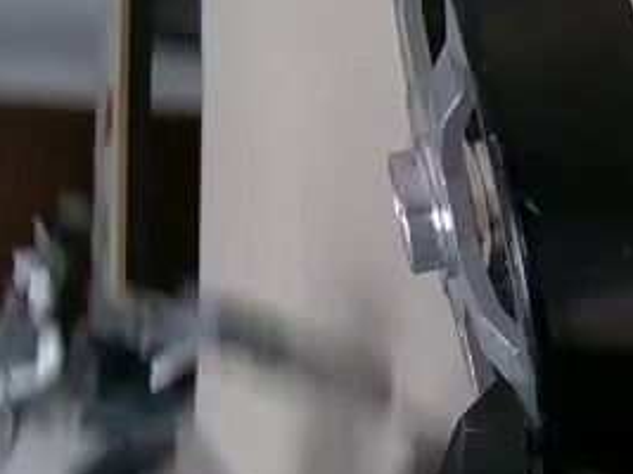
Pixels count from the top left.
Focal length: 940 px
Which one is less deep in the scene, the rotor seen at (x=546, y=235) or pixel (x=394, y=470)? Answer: The rotor seen at (x=546, y=235)
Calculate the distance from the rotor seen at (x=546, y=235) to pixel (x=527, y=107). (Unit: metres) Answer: 0.010 m
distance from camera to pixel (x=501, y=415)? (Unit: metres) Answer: 0.083 m
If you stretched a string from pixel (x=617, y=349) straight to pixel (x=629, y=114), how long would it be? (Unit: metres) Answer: 0.018 m
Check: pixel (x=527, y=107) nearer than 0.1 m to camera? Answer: Yep
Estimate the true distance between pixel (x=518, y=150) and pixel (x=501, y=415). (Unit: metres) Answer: 0.027 m
